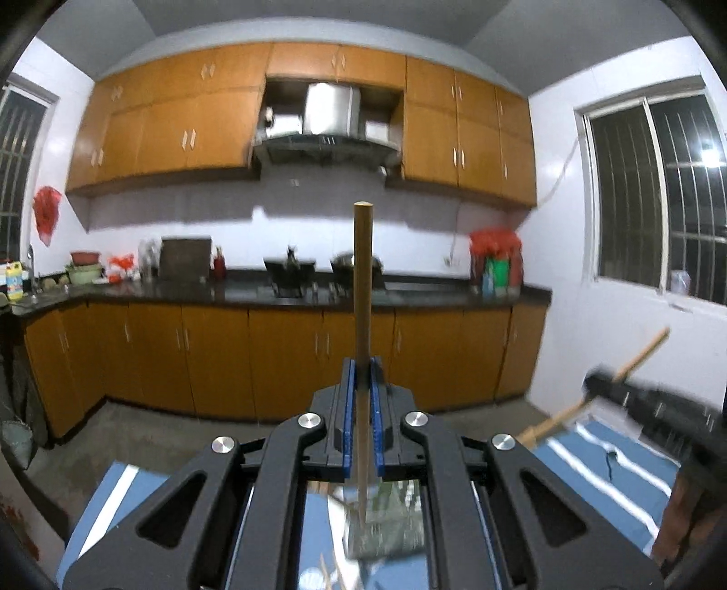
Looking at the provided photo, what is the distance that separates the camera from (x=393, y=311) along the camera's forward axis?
1.454m

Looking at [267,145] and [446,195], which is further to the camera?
[446,195]

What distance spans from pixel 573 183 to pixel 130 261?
3202 millimetres

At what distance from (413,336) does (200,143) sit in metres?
1.679

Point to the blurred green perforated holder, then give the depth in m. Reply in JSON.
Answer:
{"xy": [386, 530], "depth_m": 0.239}

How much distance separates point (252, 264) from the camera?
5.911ft

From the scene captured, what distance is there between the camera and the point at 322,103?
1.426 m

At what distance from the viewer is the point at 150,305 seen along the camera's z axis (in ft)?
3.881

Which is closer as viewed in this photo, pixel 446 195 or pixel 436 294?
pixel 436 294

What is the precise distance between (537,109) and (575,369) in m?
1.990

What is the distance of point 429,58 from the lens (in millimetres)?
1466

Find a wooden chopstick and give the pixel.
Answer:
[362, 282]

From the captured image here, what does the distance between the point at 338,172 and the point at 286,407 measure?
5.103ft

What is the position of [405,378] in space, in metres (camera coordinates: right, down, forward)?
(0.246, 0.479, 1.544)

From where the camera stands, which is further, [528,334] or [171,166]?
[528,334]

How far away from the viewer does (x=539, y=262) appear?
179.5 cm

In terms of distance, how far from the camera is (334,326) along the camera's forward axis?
1.405 metres

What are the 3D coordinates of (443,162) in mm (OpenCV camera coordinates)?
(513, -834, 1581)

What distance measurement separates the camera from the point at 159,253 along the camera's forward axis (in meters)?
1.586
